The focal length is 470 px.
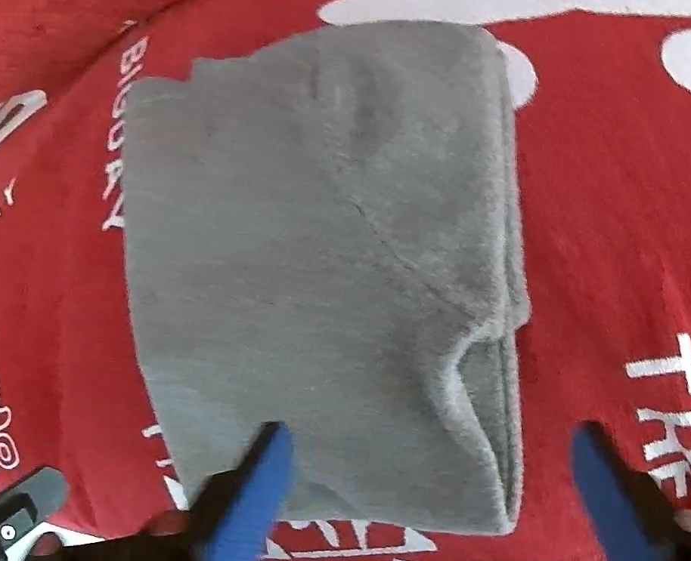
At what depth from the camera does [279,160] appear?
24.9 centimetres

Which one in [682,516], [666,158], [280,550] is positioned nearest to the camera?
[682,516]

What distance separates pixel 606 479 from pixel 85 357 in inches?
17.10

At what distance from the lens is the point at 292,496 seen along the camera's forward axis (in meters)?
0.246

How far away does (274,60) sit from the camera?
0.272 metres

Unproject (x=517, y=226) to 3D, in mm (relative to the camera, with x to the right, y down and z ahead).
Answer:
(86, -28, 225)

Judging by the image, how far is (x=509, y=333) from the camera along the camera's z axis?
0.219 m

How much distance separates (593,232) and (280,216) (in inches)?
6.64

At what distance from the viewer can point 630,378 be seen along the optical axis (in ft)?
0.701

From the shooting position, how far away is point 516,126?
24.8 centimetres

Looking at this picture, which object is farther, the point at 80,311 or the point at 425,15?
the point at 80,311

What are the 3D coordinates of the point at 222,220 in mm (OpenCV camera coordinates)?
(-70, -34, 257)

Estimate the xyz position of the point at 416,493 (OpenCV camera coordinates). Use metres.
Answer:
(0.033, 0.106, 0.214)

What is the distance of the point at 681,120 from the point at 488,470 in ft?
0.748

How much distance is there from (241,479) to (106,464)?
38.4 cm

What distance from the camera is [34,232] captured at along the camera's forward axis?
0.439 m

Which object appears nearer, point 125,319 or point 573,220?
point 573,220

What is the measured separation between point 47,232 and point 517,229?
46.1 centimetres

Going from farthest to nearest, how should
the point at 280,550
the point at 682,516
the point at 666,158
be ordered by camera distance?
the point at 280,550 > the point at 666,158 > the point at 682,516

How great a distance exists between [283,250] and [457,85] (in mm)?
124

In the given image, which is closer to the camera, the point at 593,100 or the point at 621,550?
the point at 621,550

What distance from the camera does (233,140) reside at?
265mm

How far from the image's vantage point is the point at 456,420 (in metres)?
0.205
